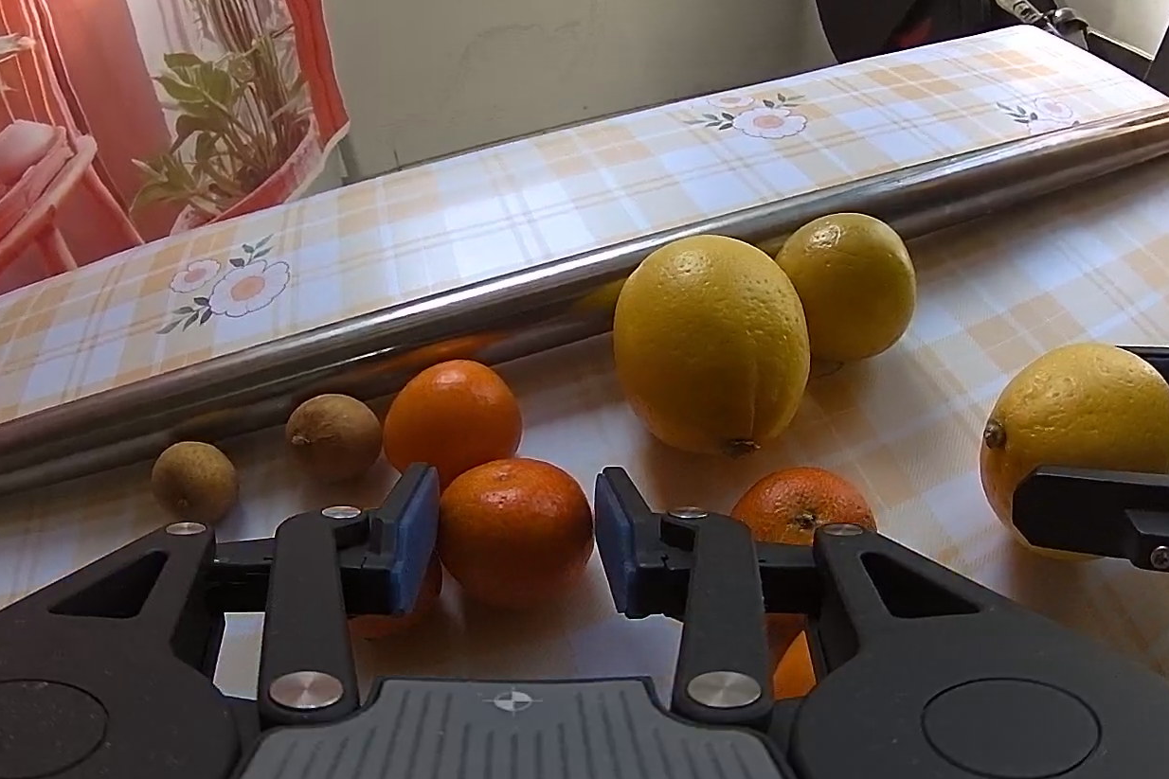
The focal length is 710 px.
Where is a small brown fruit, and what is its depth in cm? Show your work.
Pixel: (330, 433)
Edges: (303, 404), (367, 468)
Apparent size = sqrt((367 - 303)^2 + (468 - 404)^2) = 91 px
Actual size: about 2.6 cm
Depth = focal length * actual size / apparent size = 710 * 2.6 / 91 = 20.3 cm
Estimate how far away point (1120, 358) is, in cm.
12.1
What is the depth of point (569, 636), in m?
0.163
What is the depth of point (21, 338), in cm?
30.4
